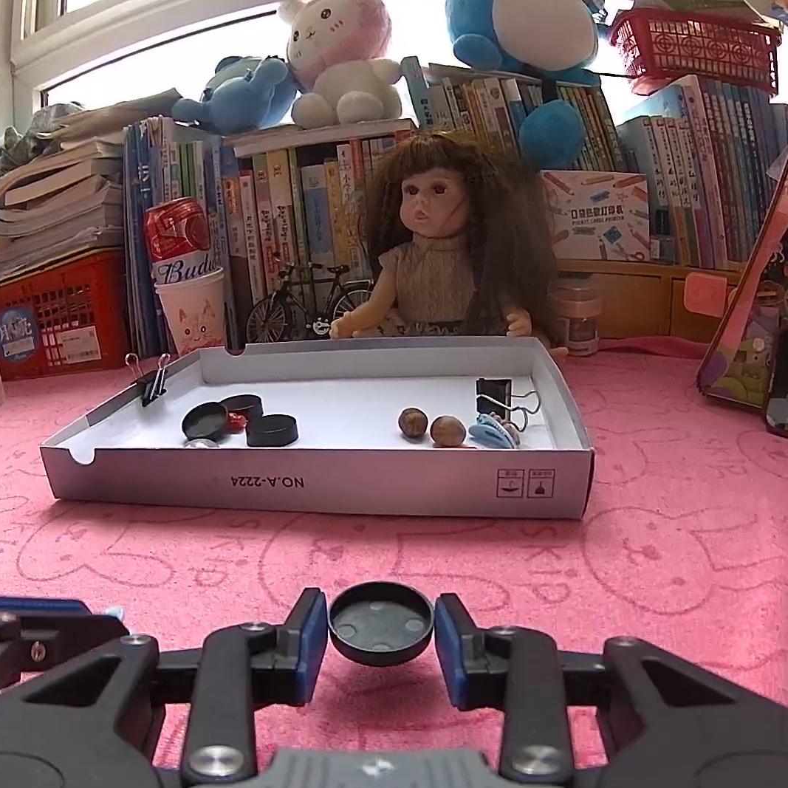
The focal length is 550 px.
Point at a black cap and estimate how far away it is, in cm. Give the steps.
Position in the image: (381, 625)
Opposite edges: (381, 582), (381, 667)
Size in pixels = 667 - 582 = 85 px
Physical size ≈ 2.6 cm
Depth = focal length × physical size / size in pixels = 550 × 2.6 / 85 = 16.8 cm
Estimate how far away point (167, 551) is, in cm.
24.3
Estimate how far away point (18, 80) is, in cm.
66.8
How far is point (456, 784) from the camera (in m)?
0.052
